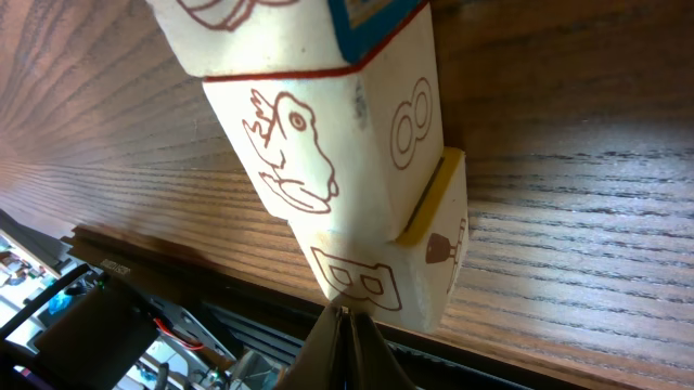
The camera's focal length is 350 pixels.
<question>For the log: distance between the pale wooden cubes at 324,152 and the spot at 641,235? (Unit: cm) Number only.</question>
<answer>6.7</answer>
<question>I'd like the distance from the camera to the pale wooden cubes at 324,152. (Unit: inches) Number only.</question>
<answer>2.1</answer>
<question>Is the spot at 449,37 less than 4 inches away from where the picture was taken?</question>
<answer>yep</answer>
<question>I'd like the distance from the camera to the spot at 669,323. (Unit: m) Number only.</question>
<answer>0.081</answer>
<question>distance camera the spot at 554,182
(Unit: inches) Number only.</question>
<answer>2.8</answer>
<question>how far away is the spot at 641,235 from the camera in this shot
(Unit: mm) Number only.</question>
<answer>70</answer>
